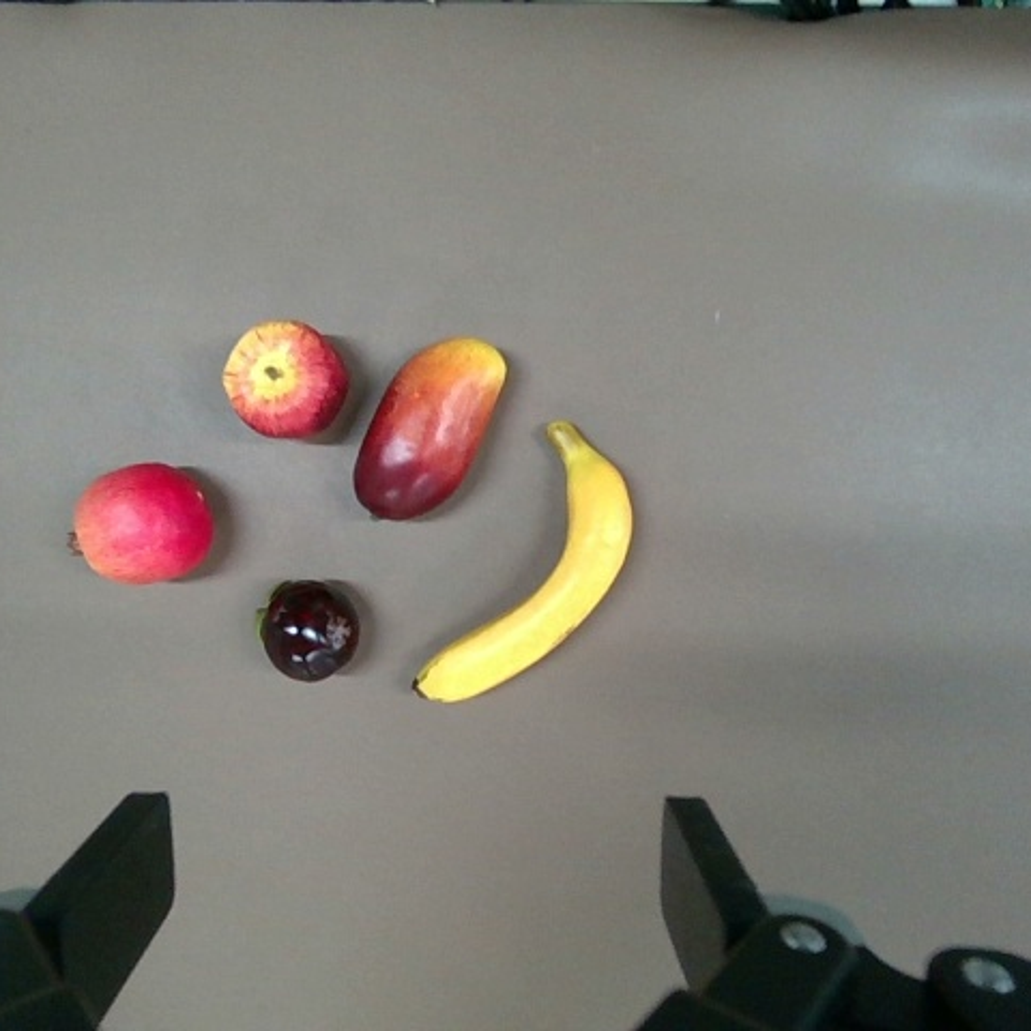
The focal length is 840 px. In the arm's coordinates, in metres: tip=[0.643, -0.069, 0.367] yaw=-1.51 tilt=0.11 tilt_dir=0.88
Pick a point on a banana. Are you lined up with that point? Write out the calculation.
Banana: at (512, 643)
Where the gripper would land: (497, 616)
Gap right in the picture: about 0.009 m
Gap up in the picture: about -0.016 m
Picture right, in the arm's axes = (cos(yaw), sin(yaw)) = (cos(-1.51), sin(-1.51)) = (0.061, -0.998)
Picture up, in the arm's axes = (-sin(yaw), cos(yaw)) = (0.998, 0.061)
Move = gap right * picture right + gap up * picture up = 0.009 * (0.061, -0.998) + (-0.016) * (0.998, 0.061) = (-0.015, -0.010) m
New position = tip + move = (0.643, -0.069) + (-0.015, -0.010) = (0.628, -0.079) m
Length of the move = sqrt((-0.015)^2 + (-0.010)^2) = 0.018 m
Lined up (within 0.02 m)? 0.018 < 0.02, so yes
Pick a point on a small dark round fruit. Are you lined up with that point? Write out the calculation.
Small dark round fruit: at (306, 623)
Where the gripper would land: (497, 616)
Gap right in the picture: about -0.112 m
Gap up in the picture: about 0.000 m
Picture right, in the arm's axes = (cos(yaw), sin(yaw)) = (cos(-1.51), sin(-1.51)) = (0.061, -0.998)
Picture up, in the arm's axes = (-sin(yaw), cos(yaw)) = (0.998, 0.061)
Move = gap right * picture right + gap up * picture up = -0.112 * (0.061, -0.998) + 0.000 * (0.998, 0.061) = (-0.007, 0.112) m
New position = tip + move = (0.643, -0.069) + (-0.007, 0.112) = (0.636, 0.043) m
Length of the move = sqrt((-0.007)^2 + 0.112^2) = 0.112 m
Lined up (within 0.02 m)? 0.112 >= 0.02, so no
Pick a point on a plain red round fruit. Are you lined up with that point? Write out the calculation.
Plain red round fruit: at (144, 520)
Where the gripper would land: (497, 616)
Gap right in the picture: about -0.204 m
Gap up in the picture: about 0.063 m
Picture right, in the arm's axes = (cos(yaw), sin(yaw)) = (cos(-1.51), sin(-1.51)) = (0.061, -0.998)
Picture up, in the arm's axes = (-sin(yaw), cos(yaw)) = (0.998, 0.061)
Move = gap right * picture right + gap up * picture up = -0.204 * (0.061, -0.998) + 0.063 * (0.998, 0.061) = (0.050, 0.207) m
New position = tip + move = (0.643, -0.069) + (0.050, 0.207) = (0.693, 0.138) m
Length of the move = sqrt(0.050^2 + 0.207^2) = 0.213 m
Lined up (within 0.02 m)? 0.213 >= 0.02, so no
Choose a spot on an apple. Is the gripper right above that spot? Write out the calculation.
Apple: at (282, 374)
Where the gripper would land: (497, 616)
Gap right in the picture: about -0.117 m
Gap up in the picture: about 0.144 m
Picture right, in the arm's axes = (cos(yaw), sin(yaw)) = (cos(-1.51), sin(-1.51)) = (0.061, -0.998)
Picture up, in the arm's axes = (-sin(yaw), cos(yaw)) = (0.998, 0.061)
Move = gap right * picture right + gap up * picture up = -0.117 * (0.061, -0.998) + 0.144 * (0.998, 0.061) = (0.137, 0.126) m
New position = tip + move = (0.643, -0.069) + (0.137, 0.126) = (0.780, 0.057) m
Length of the move = sqrt(0.137^2 + 0.126^2) = 0.186 m
Lined up (within 0.02 m)? 0.186 >= 0.02, so no
